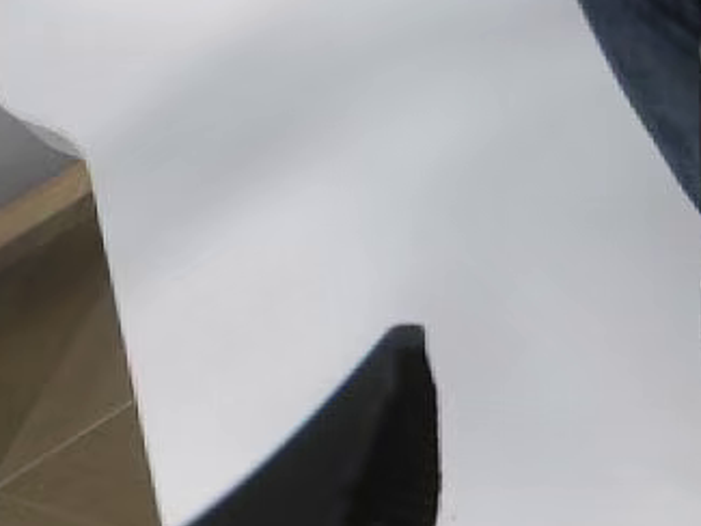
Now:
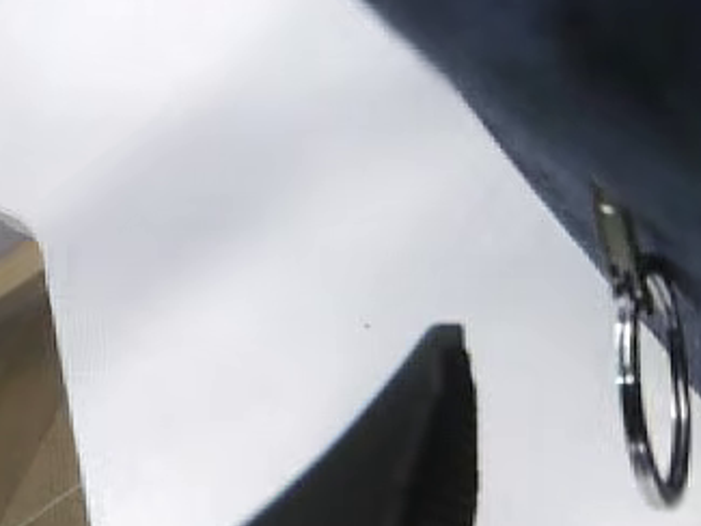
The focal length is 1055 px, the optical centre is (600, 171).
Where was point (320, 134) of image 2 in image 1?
[372, 56]
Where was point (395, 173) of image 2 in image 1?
[451, 95]
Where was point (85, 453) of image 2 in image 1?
[135, 361]
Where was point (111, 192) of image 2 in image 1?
[156, 110]
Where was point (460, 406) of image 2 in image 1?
on the gripper
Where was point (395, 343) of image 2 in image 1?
[455, 259]
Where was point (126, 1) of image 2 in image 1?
out of view
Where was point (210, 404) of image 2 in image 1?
[264, 314]
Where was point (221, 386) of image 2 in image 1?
[275, 298]
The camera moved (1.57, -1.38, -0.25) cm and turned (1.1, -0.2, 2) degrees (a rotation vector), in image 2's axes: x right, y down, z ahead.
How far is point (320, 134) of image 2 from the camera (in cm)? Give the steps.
Same point in image 1: (372, 56)
Lens distortion: small
With the camera's turn undone = (372, 56) rotated by (-1.1, 0.2, -2) degrees = (373, 84)
Shift in x = 373 − 320 = 53 px
Pixels from centre = 373 − 600 = -227 px
Depth = (focal length × move right − pixels from centre × move ahead) / shift = (1055 × 1.57 − (-227) × (-0.25)) / 53 = (1656.35 − 56.75) / 53 = 1599.6 / 53 = 30.2 cm
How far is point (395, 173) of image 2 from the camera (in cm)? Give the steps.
Same point in image 1: (451, 95)
Lens distortion: small
With the camera's turn undone = (451, 95) rotated by (-1.1, 0.2, -2) degrees = (453, 121)
Shift in x = 453 − 395 = 58 px
Pixels from centre = 453 − 600 = -147 px
Depth = (focal length × move right − pixels from centre × move ahead) / shift = (1055 × 1.57 − (-147) × (-0.25)) / 58 = (1656.35 − 36.75) / 58 = 1619.6 / 58 = 27.9 cm
